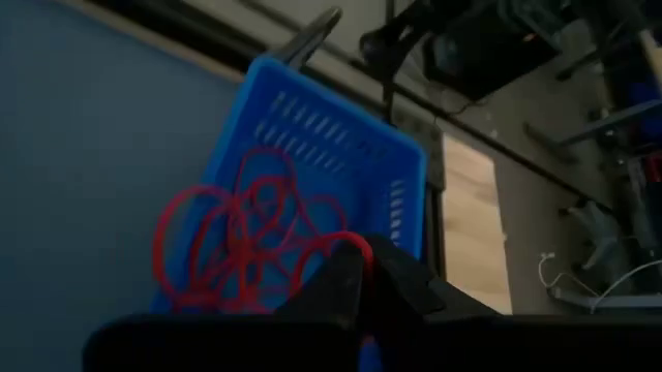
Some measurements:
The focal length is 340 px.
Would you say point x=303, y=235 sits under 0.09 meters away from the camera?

no

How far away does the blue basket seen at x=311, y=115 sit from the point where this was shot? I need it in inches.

approximately 7.4 inches

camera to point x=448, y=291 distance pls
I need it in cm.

approximately 6.7 centimeters

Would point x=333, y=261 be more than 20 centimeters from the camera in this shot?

no

